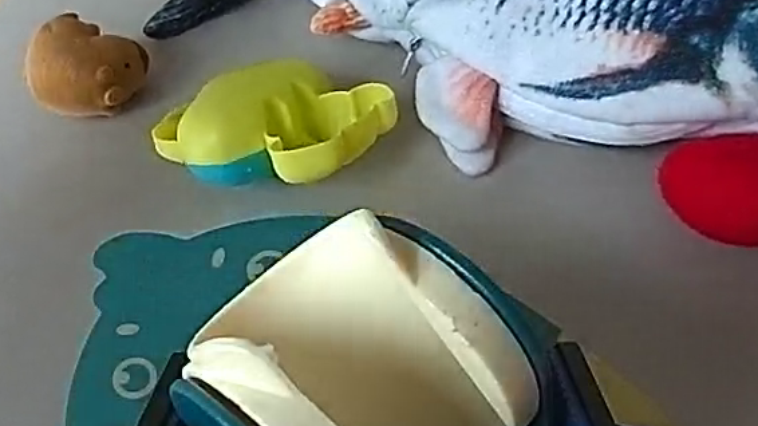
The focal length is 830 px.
<question>If a robot asked for the item further right, in the camera's view, chose wrongly, which did it take, the plush fish or the yellow-green plastic toy?</question>
<answer>the yellow-green plastic toy</answer>
<question>Would pulling the plush fish to the right bring it closer to the centre of the photo?</question>
<answer>no</answer>
<question>Does reaching the tape dispenser with the camera take a longer move than reaching the yellow-green plastic toy?</question>
<answer>no</answer>
<question>If the true camera distance of the tape dispenser were mistakenly recorded as the distance of the yellow-green plastic toy, would the recorded value for the yellow-green plastic toy be too high or too low?</question>
<answer>too low</answer>
